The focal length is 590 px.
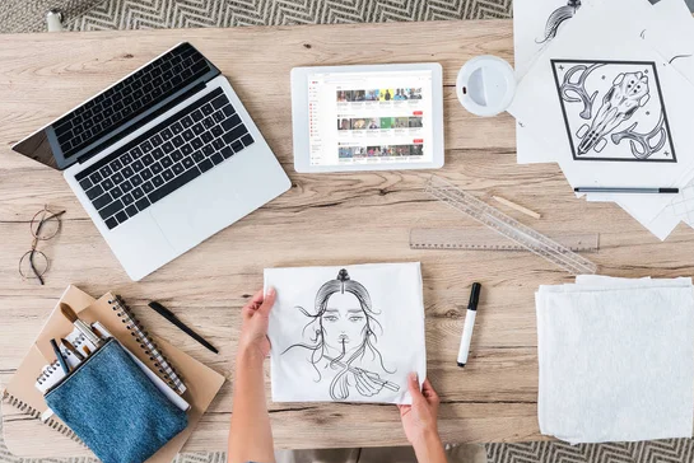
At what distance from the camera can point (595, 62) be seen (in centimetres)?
93

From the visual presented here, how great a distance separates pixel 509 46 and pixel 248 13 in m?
0.75

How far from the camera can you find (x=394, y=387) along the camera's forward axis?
3.11 feet

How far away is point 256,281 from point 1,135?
466 mm

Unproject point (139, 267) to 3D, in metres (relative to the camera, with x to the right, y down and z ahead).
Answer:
(-0.33, 0.06, 0.95)

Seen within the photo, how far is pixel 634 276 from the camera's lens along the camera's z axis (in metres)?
0.95

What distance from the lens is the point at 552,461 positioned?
4.84 feet

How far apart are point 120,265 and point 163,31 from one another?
0.38 metres

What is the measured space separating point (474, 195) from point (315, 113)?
29 cm

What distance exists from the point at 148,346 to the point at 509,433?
61 centimetres

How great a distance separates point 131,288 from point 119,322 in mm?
59

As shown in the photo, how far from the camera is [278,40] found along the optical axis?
3.07 ft

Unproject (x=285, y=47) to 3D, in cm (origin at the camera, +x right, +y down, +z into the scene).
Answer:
(-10, -29, 94)

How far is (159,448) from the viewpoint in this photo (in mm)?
953

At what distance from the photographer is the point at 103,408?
3.03ft

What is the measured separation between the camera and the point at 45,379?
95 centimetres

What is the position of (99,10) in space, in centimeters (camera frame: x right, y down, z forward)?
(-61, -54, 147)

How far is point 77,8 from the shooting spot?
1471 mm
